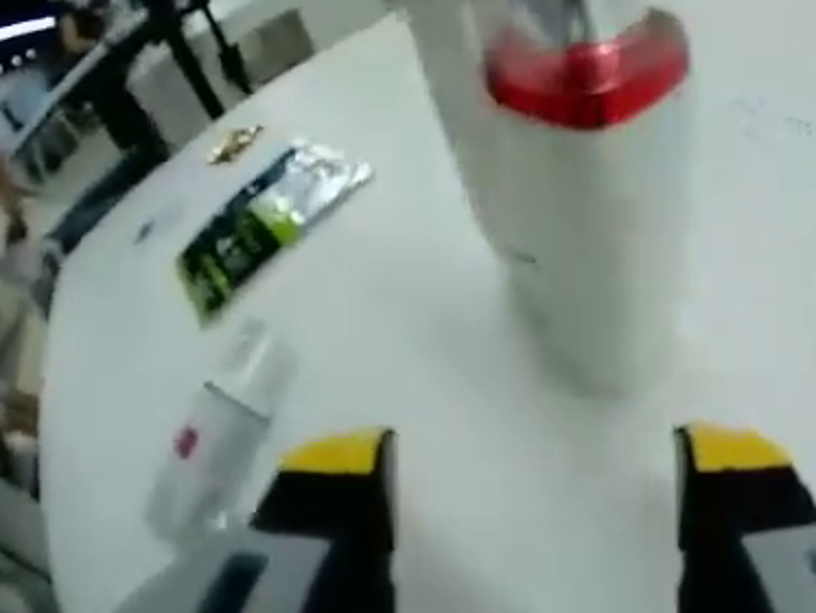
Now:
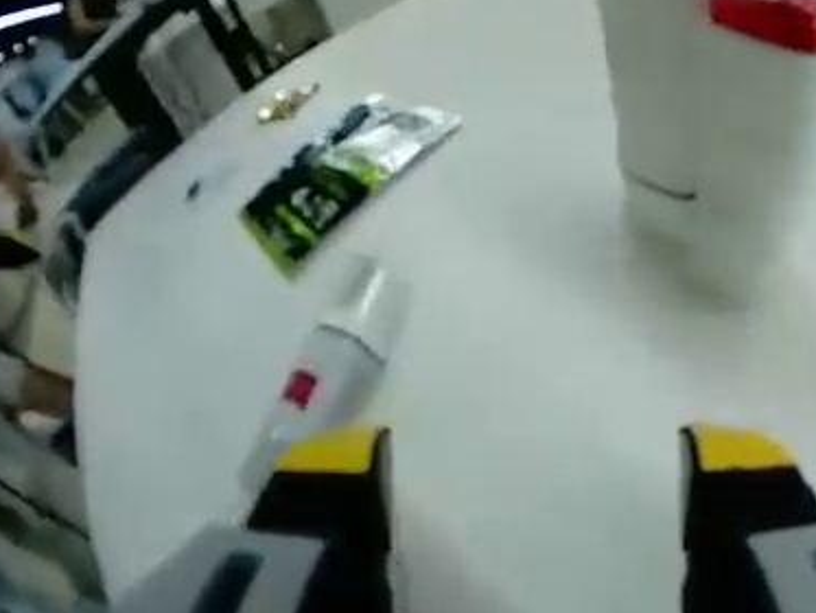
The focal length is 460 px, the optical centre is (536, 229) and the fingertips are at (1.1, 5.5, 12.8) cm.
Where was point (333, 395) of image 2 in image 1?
[210, 450]
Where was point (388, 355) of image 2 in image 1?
[272, 410]
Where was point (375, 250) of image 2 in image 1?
[268, 314]
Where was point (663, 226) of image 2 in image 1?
[532, 290]
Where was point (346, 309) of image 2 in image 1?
[232, 373]
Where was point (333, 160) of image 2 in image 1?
[254, 210]
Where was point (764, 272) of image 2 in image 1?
[636, 344]
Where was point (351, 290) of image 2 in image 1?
[237, 355]
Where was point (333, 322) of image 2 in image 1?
[218, 384]
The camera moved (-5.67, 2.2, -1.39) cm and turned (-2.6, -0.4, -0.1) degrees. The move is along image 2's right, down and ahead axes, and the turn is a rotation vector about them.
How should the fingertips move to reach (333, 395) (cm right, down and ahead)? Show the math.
Match in image 1: (210, 450)
Lens distortion: too large to triangulate
Depth ≈ 16.2 cm
Right of the camera ≈ -8.1 cm
Down from the camera ≈ 6.6 cm
From the fingertips = (right, down, depth) - fingertips = (-8.1, 6.6, 16.2) - (1.1, 5.5, 12.8) = (-9.2, 1.1, 3.4) cm
If I closed now, would that point be between the fingertips? no
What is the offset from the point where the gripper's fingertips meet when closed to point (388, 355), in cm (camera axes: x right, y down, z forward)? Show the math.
Match in image 1: (272, 410)
Lens distortion: too large to triangulate
Depth ≈ 20.0 cm
Right of the camera ≈ -6.9 cm
Down from the camera ≈ 5.9 cm
From the fingertips = (right, down, depth) - fingertips = (-6.9, 5.9, 20.0) - (1.1, 5.5, 12.8) = (-8.0, 0.4, 7.2) cm
If I closed now, would that point be between the fingertips? no
